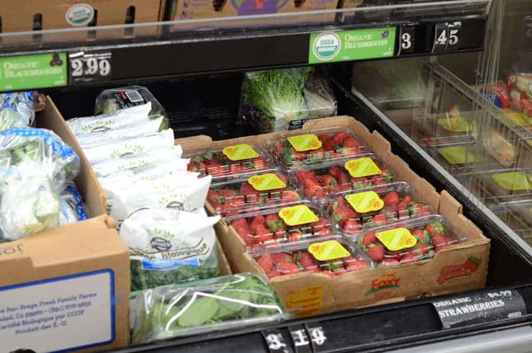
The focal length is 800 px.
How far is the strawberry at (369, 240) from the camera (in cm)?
211.6
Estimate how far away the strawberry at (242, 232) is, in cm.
214.8
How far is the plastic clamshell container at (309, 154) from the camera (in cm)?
252.7
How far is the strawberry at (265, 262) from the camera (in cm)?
200.4
